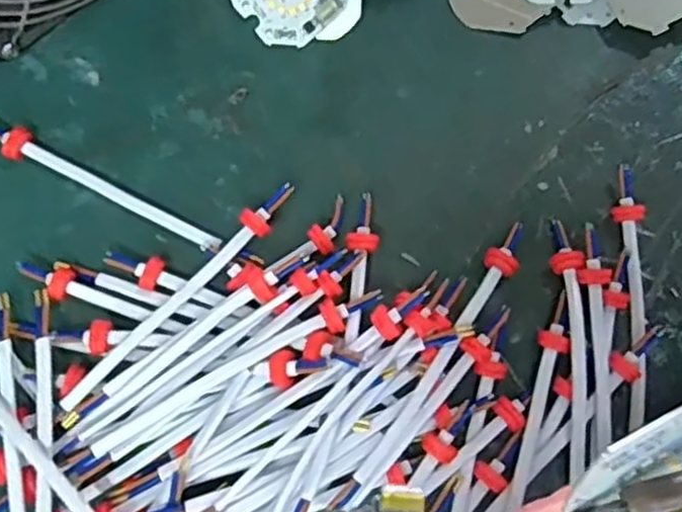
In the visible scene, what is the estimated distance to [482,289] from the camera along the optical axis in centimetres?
30.9

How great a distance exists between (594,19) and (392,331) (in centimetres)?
17.3

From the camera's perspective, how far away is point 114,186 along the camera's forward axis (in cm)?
34.1

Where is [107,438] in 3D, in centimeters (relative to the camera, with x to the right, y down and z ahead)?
(-8.8, 6.9, 30.9)

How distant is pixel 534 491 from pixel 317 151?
16.7 cm

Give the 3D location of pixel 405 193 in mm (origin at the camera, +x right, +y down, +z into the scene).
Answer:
(29, -28, 331)

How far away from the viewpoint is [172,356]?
32.0cm

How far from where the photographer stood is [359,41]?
0.341 meters

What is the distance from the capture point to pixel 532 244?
0.319 meters

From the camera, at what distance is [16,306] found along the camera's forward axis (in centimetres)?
33.4

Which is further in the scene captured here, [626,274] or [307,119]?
[307,119]

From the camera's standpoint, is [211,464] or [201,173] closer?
[211,464]

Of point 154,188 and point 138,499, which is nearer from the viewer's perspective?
point 138,499

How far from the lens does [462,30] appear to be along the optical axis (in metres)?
0.338

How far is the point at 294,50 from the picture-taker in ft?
1.131

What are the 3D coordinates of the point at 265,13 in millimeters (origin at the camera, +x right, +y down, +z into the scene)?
(-35, -112, 344)

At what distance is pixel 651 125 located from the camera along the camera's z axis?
32.2 centimetres

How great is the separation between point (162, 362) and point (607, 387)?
0.178 metres

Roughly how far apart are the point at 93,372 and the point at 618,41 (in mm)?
267

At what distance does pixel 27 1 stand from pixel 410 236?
0.632ft

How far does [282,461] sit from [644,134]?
0.206m
